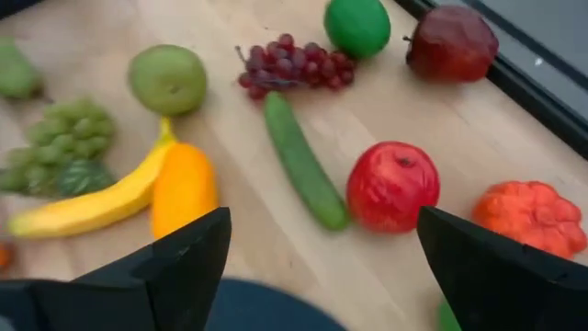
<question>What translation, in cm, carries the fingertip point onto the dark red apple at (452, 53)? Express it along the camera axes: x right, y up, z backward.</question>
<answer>14.6, 13.1, -18.3</answer>
